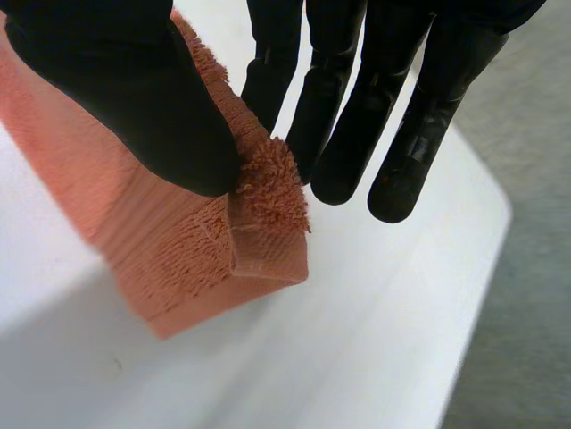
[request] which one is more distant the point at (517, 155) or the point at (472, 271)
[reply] the point at (517, 155)
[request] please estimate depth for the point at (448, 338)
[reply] approx. 39.9 centimeters
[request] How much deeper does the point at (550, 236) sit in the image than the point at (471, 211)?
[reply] approx. 9.0 centimeters
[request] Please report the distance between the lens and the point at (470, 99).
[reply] approx. 61.0 centimeters
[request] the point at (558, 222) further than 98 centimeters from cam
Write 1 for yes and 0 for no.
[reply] 0
